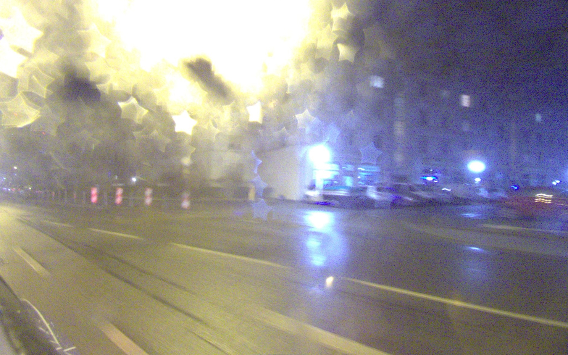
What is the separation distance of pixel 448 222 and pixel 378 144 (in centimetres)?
2174

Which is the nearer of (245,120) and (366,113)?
(366,113)

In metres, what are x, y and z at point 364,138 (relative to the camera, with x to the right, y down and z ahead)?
(8.11, -3.51, 28.26)

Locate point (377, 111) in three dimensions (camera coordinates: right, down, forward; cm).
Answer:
(992, -639, 2995)

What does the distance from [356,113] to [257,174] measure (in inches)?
481

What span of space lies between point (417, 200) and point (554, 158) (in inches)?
1584

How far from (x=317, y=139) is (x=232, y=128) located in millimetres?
10300

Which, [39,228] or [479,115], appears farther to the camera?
[479,115]

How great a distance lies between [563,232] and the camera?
28.2ft

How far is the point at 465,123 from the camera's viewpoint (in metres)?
36.4

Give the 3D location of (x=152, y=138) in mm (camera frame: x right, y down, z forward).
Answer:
(-17664, -5087, 40887)

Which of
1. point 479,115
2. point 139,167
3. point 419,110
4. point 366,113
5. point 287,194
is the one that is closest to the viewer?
point 287,194

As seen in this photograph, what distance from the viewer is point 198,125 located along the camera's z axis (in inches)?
1288

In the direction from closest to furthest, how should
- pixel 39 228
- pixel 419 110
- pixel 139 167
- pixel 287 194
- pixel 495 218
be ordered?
1. pixel 39 228
2. pixel 495 218
3. pixel 287 194
4. pixel 419 110
5. pixel 139 167

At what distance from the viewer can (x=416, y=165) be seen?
31481mm

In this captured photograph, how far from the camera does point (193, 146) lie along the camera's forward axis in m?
33.6

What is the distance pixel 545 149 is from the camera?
1732 inches

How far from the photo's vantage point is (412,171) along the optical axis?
102ft

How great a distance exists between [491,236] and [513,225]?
2.10 meters

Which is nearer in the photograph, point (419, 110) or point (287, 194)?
point (287, 194)

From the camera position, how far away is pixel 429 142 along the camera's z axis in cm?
3242

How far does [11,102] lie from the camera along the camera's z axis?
3111cm

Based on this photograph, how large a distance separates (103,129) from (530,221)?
63393 millimetres
